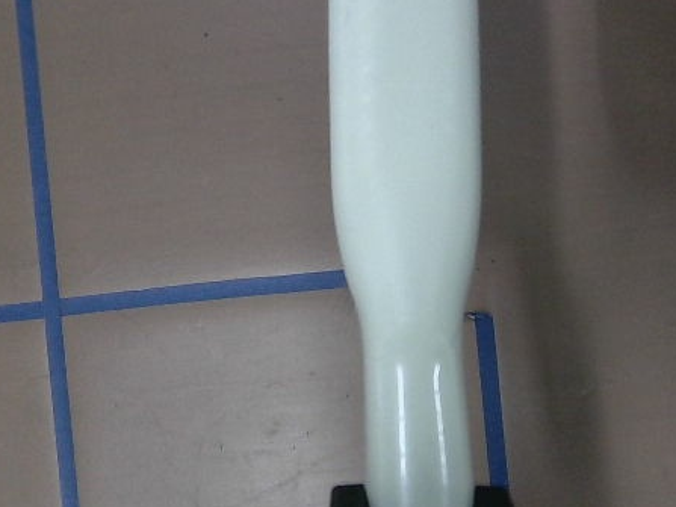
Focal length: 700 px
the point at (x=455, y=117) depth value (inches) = 6.7
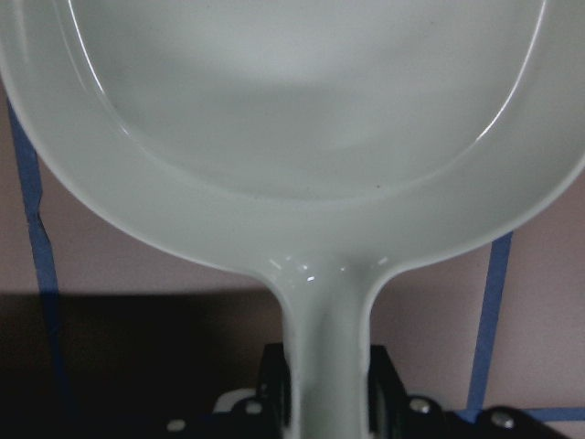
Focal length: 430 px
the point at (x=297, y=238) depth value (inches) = 6.8
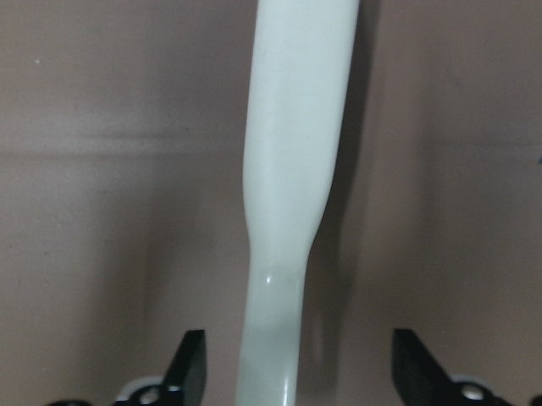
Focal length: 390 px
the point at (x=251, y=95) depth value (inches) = 6.2
